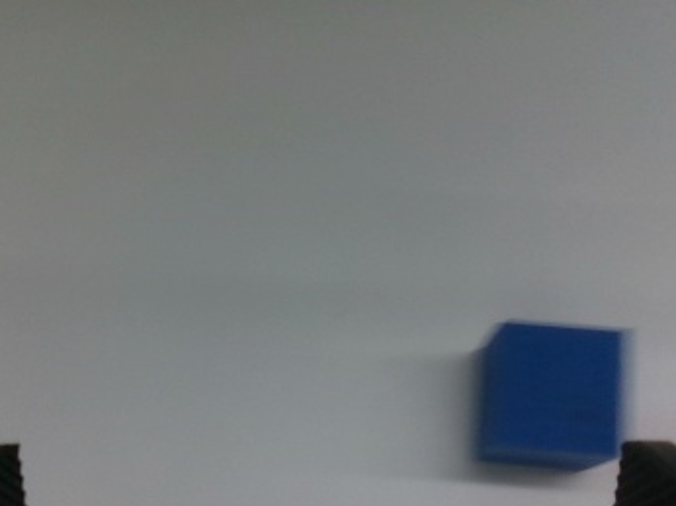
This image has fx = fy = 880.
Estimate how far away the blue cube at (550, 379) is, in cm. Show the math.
Real size ≈ 5.6 cm
Opposite edges: (547, 464), (552, 326)
Apparent size = √((552 − 547)² + (464 − 326)²) = 138 px
Depth = focal length × real size / apparent size = 880 × 5.6 / 138 = 35.7 cm
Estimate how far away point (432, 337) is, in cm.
41.5
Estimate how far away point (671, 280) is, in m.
0.426
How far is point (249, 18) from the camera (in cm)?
47.6
